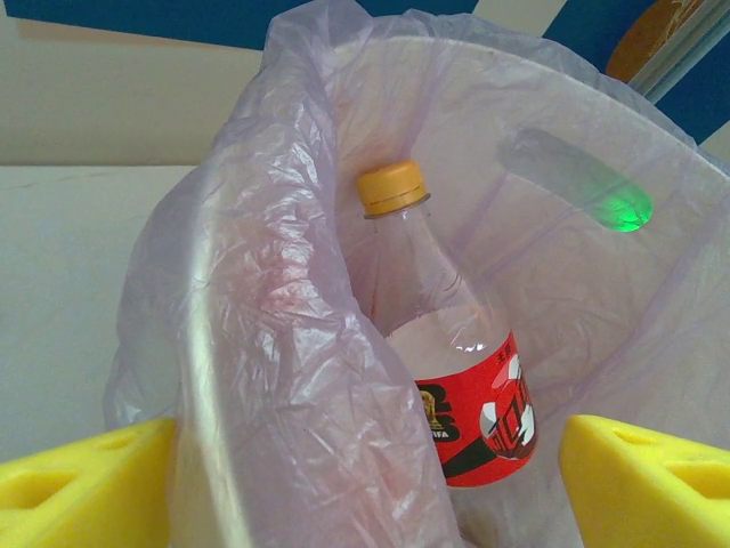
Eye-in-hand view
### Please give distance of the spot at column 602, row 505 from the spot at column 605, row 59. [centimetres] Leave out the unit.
71.5

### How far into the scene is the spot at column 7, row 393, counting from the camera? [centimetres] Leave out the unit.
30.6

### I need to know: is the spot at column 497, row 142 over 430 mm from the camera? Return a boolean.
false

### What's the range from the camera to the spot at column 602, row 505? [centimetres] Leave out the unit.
7.9

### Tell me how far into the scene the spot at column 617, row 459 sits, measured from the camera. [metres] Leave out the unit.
0.074

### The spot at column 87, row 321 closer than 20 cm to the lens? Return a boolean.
false

